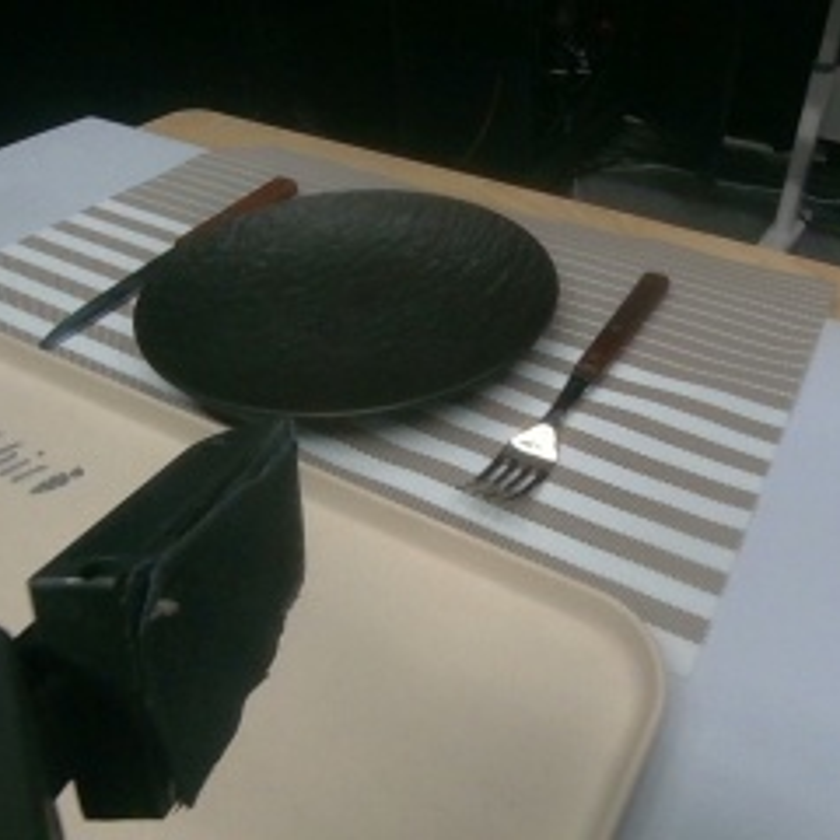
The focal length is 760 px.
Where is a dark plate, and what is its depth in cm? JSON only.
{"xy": [362, 299], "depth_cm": 40.4}
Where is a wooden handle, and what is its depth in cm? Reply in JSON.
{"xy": [652, 288], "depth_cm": 41.4}
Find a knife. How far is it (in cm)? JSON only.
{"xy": [281, 187], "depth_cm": 50.1}
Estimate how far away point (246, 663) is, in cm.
7.8
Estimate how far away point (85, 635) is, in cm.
6.0
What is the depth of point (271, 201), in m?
0.49
